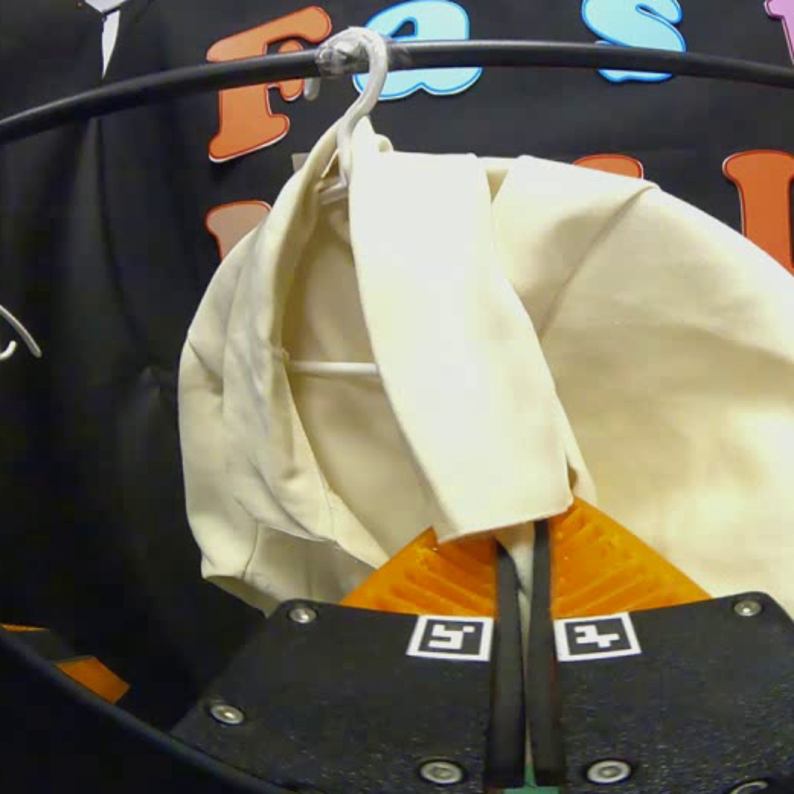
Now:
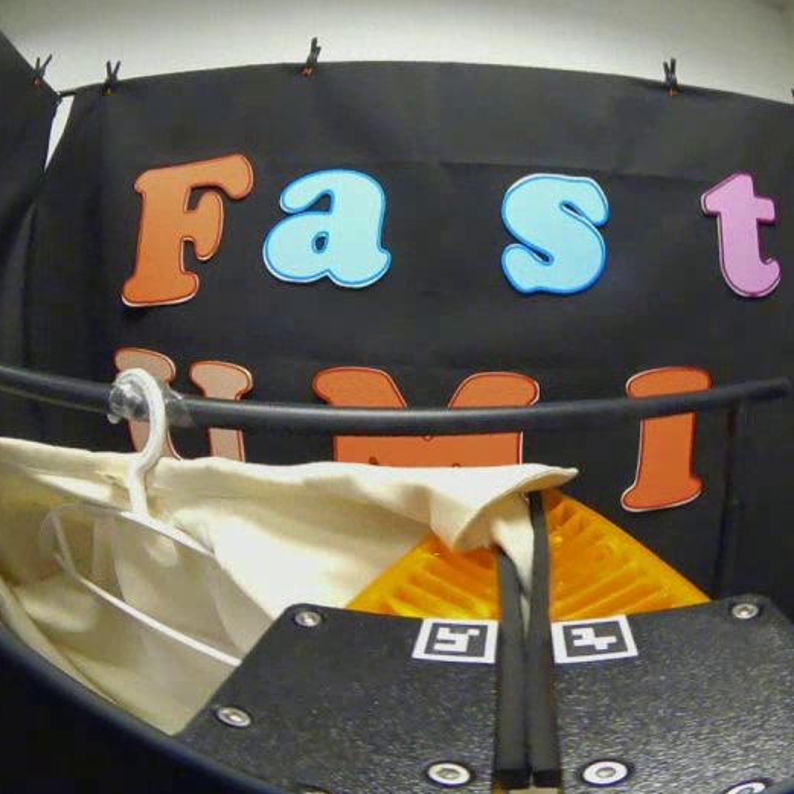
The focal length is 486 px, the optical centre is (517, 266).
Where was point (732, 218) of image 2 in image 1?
out of view
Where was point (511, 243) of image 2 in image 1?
[596, 40]
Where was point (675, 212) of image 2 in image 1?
[742, 15]
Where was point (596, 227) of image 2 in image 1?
[672, 25]
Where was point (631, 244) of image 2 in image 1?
[707, 39]
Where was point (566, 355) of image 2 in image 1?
[663, 135]
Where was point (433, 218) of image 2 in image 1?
[518, 26]
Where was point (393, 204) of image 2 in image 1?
[477, 20]
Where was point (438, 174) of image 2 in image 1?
out of view
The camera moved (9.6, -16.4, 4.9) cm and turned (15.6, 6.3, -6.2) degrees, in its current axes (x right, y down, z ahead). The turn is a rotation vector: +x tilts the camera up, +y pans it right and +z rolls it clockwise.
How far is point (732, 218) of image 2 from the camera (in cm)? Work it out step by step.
Match in image 1: out of view, so can't triangulate
Depth ≈ 86.5 cm
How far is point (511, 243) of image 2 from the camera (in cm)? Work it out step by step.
Match in image 1: (596, 40)
Lens distortion: too large to triangulate
Depth ≈ 81.2 cm
